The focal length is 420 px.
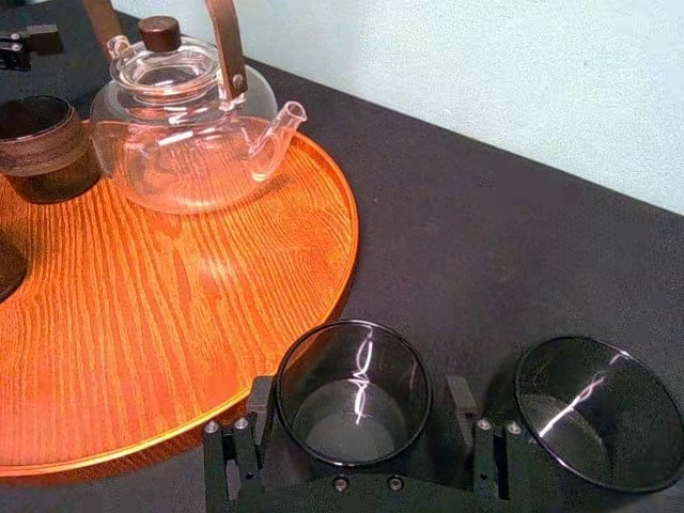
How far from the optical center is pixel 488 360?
9.63 inches

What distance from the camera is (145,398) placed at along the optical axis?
22.5 cm

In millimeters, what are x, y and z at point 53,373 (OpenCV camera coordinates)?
(-164, 62, 235)

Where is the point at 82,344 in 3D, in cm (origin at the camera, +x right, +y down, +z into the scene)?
(-15.5, 4.8, 24.8)

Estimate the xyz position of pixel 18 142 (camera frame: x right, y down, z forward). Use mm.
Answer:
(-230, -85, 294)

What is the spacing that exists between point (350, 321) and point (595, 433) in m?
0.141

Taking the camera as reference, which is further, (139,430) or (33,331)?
(33,331)

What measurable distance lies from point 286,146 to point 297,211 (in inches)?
2.06

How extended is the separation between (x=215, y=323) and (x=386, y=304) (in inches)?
4.24

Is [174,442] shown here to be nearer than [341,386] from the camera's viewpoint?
Yes

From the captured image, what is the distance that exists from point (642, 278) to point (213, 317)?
0.948 feet

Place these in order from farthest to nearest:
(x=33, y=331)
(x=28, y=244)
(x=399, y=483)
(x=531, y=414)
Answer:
1. (x=28, y=244)
2. (x=33, y=331)
3. (x=531, y=414)
4. (x=399, y=483)

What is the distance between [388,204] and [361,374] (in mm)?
156

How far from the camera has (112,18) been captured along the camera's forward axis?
30.1cm

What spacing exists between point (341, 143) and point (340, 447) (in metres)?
0.278

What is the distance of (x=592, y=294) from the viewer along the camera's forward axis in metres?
0.278

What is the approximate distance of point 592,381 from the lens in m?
0.201

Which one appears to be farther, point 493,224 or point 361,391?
point 493,224

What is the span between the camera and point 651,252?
11.95 inches

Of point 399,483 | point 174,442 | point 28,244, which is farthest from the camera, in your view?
point 28,244

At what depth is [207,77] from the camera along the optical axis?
0.283m

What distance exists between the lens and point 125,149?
289 mm

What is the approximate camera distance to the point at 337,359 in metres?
0.214
